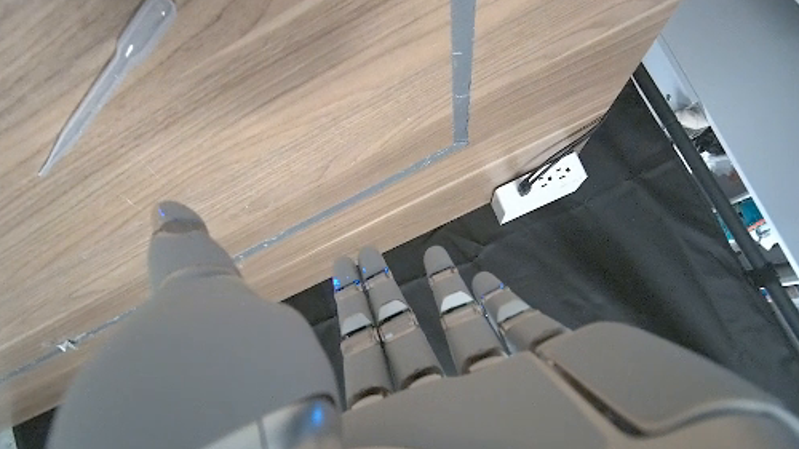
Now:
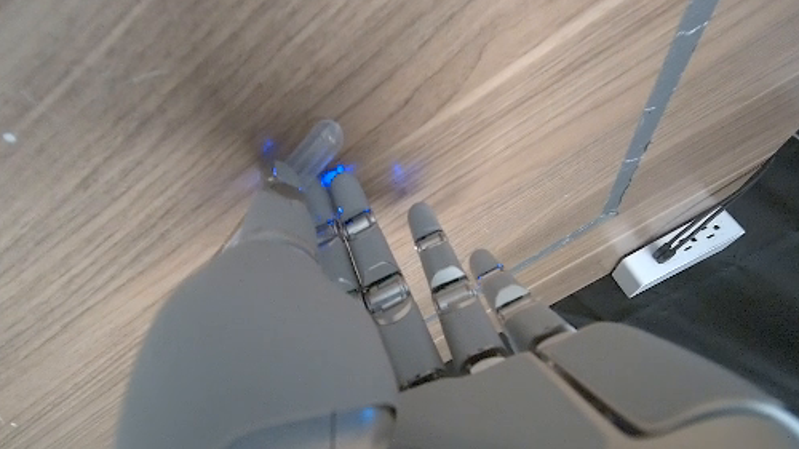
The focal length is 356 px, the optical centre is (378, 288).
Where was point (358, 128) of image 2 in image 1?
[181, 32]
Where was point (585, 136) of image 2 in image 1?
[404, 68]
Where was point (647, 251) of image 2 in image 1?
[515, 185]
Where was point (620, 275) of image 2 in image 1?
[495, 204]
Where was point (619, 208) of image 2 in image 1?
[469, 138]
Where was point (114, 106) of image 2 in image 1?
out of view
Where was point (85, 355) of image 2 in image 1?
out of view
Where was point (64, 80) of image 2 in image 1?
out of view
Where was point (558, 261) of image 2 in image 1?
[425, 181]
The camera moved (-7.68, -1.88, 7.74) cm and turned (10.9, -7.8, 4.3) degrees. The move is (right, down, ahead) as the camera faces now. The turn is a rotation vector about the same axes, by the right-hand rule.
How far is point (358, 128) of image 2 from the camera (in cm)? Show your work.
Match in image 1: (181, 32)
Lens distortion: small, but non-square pixels can throw off triangulation
Depth by eye ≈ 14.7 cm
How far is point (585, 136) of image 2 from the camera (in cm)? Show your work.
Match in image 1: (404, 68)
Lens distortion: small, but non-square pixels can throw off triangulation
Depth by eye ≈ 21.5 cm
